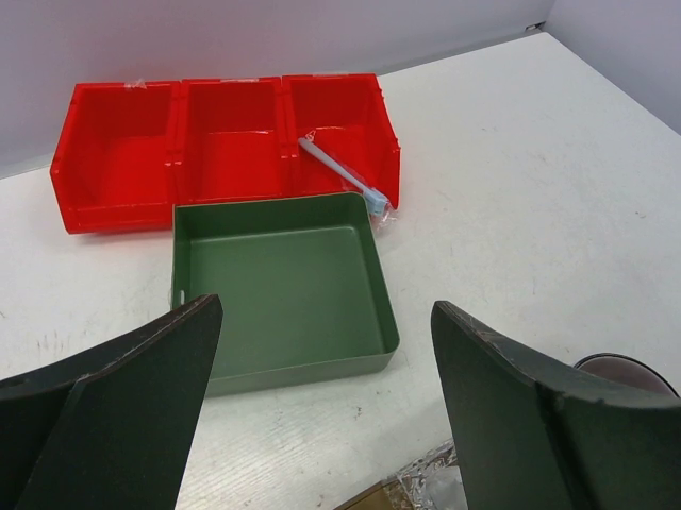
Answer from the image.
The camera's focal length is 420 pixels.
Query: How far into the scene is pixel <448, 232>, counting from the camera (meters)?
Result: approximately 0.503 meters
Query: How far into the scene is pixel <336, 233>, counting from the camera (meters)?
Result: approximately 0.489 meters
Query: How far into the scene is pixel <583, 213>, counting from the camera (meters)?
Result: approximately 0.532 meters
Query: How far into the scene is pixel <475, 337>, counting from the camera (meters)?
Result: approximately 0.103 meters
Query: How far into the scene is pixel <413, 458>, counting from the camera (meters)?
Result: approximately 0.369 meters
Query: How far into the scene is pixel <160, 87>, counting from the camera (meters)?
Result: approximately 0.494 meters
